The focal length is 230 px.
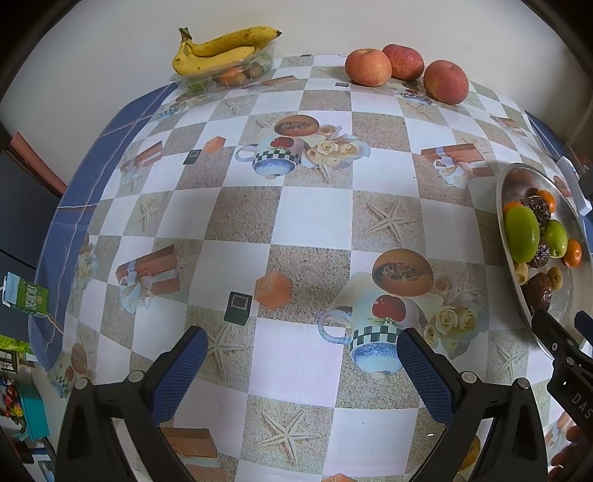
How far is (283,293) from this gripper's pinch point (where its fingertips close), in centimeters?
4.7

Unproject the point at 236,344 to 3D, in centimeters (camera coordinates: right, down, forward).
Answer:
(-5.0, 6.5, 16.4)

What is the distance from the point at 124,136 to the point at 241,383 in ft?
1.672

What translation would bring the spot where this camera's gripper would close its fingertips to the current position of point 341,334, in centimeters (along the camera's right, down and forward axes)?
(3.0, 1.9, 2.8)

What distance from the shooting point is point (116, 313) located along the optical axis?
184 mm

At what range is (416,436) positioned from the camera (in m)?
0.122

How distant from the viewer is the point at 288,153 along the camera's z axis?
8.81 inches

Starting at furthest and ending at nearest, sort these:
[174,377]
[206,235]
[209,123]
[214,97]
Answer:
[214,97] → [209,123] → [206,235] → [174,377]

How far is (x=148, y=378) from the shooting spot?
0.203 ft

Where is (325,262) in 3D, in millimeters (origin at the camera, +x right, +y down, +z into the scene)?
(20, 1, 179)

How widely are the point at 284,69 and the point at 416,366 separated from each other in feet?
1.534

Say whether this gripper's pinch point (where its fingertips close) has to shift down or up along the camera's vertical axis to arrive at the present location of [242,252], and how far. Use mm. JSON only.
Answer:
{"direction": "up", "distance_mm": 42}

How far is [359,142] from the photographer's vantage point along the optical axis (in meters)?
0.219

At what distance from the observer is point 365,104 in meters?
0.236

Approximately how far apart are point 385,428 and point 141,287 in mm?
256

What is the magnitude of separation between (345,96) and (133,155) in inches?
13.57

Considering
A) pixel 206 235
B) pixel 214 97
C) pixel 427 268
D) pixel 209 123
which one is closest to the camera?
pixel 427 268

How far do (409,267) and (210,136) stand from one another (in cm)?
28.0

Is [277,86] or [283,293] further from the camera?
[277,86]

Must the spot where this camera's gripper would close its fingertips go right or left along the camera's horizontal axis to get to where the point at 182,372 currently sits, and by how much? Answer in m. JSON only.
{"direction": "left", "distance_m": 0.049}

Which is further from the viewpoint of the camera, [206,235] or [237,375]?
[206,235]

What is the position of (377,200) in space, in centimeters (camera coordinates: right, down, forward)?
(7.1, -5.5, 19.4)

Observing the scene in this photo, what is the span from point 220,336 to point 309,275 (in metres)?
0.087

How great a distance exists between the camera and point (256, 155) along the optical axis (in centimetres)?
22.8

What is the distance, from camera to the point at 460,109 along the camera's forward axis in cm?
23.4

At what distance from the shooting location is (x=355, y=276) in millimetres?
173
